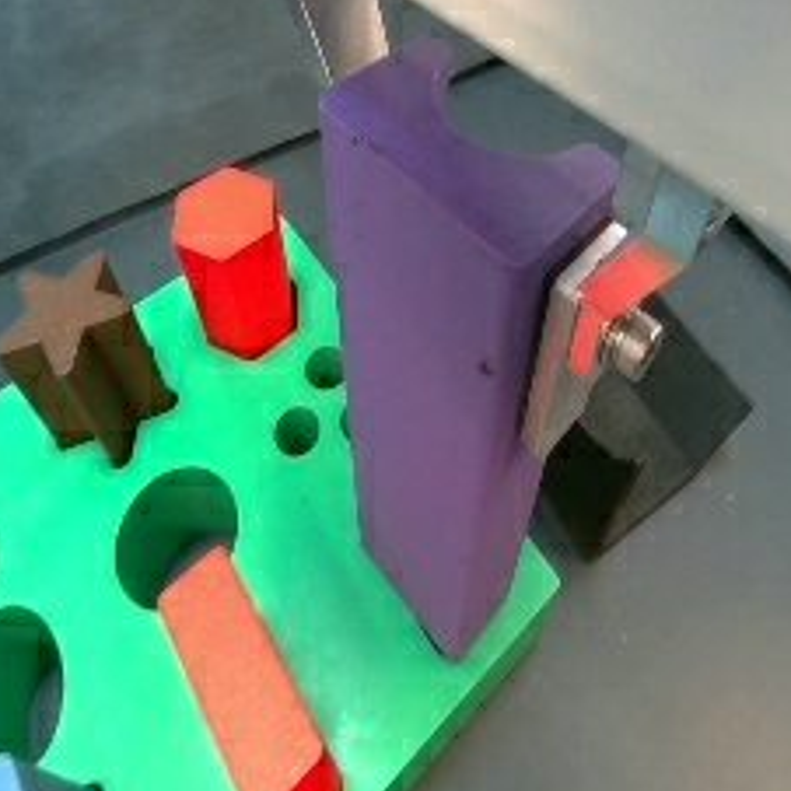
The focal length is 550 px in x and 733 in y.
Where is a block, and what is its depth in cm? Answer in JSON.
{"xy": [225, 236], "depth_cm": 24.5}
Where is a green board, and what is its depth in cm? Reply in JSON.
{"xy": [253, 453], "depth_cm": 25.7}
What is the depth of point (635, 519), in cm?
29.3
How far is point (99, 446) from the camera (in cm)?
25.7
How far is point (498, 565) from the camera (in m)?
0.19
